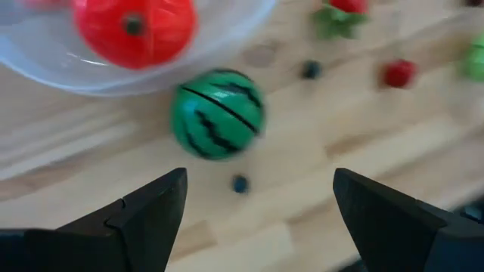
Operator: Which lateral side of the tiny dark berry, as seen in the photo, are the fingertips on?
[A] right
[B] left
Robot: [A]
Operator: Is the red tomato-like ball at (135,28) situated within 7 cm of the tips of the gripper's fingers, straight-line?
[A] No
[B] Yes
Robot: [A]
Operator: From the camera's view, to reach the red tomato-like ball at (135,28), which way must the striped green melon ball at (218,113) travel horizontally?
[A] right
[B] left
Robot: [B]
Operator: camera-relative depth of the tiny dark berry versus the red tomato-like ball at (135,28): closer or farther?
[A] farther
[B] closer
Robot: [A]
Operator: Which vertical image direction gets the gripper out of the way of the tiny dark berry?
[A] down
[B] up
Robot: [B]
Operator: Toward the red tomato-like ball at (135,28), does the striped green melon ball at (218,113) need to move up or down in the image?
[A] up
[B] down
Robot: [A]
